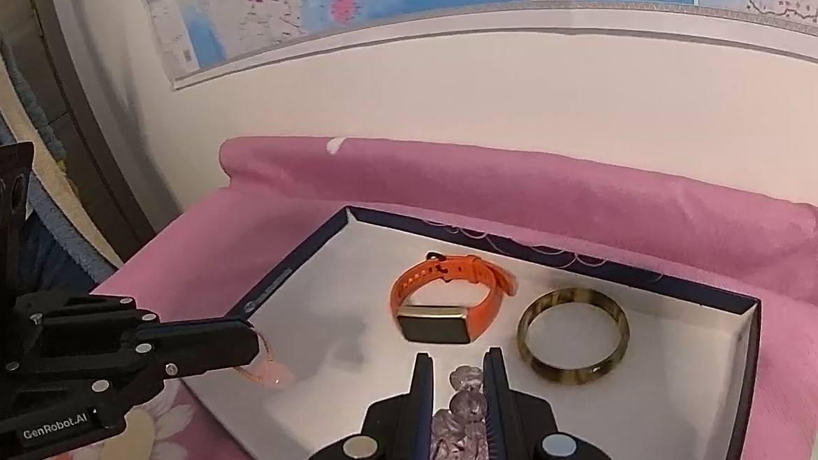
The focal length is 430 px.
Is the orange watch small enough across to fit a 0.03 meters opening? Yes or no?
Answer:
no
Depth to the orange watch, please.
Answer:
0.24 meters
How far into the scene is the box, counting from the camera?
Answer:
0.18 meters
